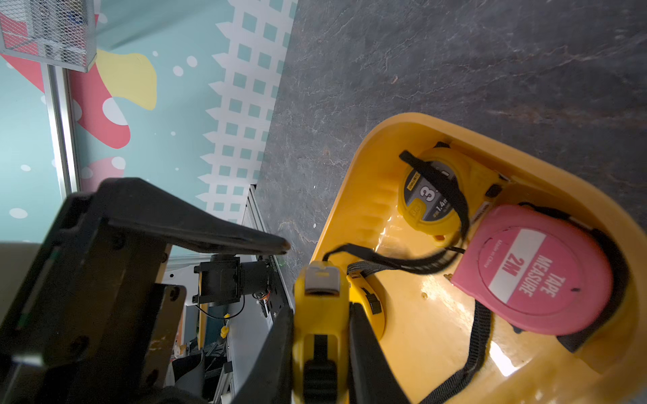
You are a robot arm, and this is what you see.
how much further is the pink tape measure seen at (539, 269) than the spot at (71, 301) from the cam
3.2 centimetres
Taking depth into account, what's the distance between the pink tape measure seen at (539, 269) and the spot at (262, 194)?
57.6 centimetres
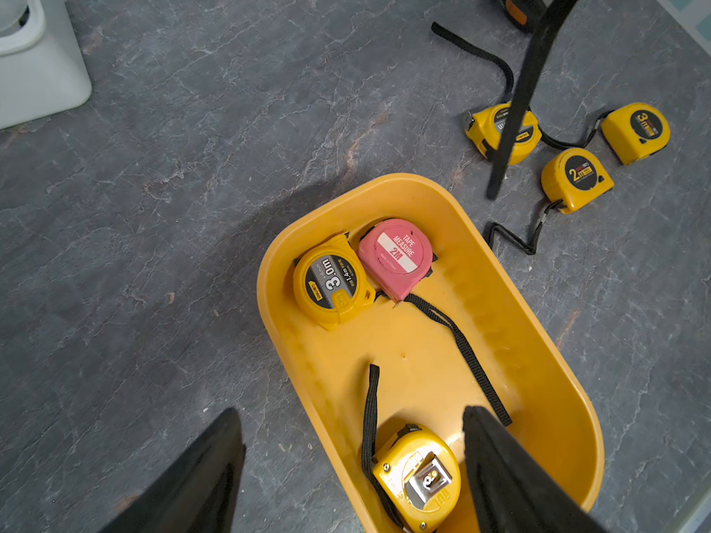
how much further is the spot at (100, 56) than the pink tape measure seen at (397, 257) from the cam
4.1 centimetres
Taking depth into account, what's the distance between the spot at (89, 153) and the pink tape measure seen at (397, 257)?
29.5 centimetres
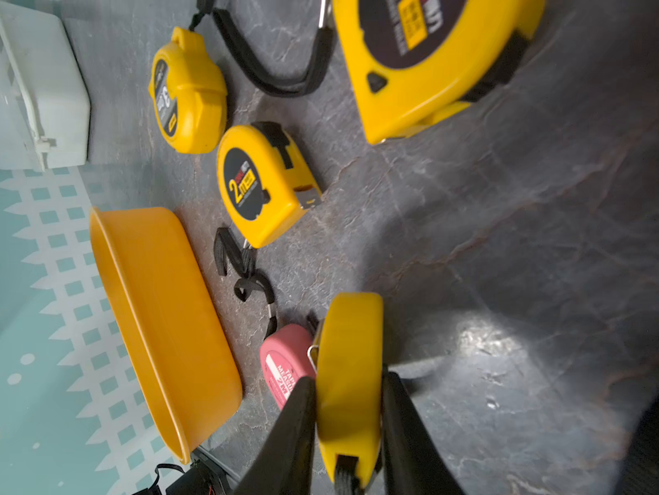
how much further is the pink tape measure seen at (282, 364) than the spot at (288, 71) from the cam
4.4 centimetres
Taking depth into account, what's the distance between the yellow tape measure seen at (350, 343) and the spot at (288, 71)?
12.4 centimetres
